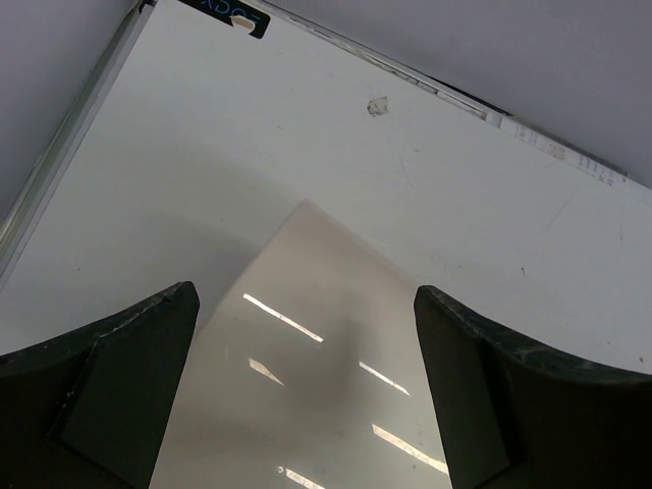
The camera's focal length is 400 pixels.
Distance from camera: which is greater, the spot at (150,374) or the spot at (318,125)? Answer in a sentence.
Checking the spot at (150,374) against the spot at (318,125), the farther from the camera turns out to be the spot at (318,125).

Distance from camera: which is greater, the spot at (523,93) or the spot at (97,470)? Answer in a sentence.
Checking the spot at (523,93) against the spot at (97,470), the farther from the camera turns out to be the spot at (523,93).

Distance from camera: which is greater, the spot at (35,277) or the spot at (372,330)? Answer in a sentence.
Checking the spot at (35,277) against the spot at (372,330), the farther from the camera turns out to be the spot at (35,277).

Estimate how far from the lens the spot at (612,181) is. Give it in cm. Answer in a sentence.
Seen from the camera, the spot at (612,181) lies at a depth of 55.9 centimeters.

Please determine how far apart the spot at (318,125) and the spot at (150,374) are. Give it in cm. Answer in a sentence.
The segment joining the spot at (318,125) and the spot at (150,374) has a length of 38.2 centimeters.

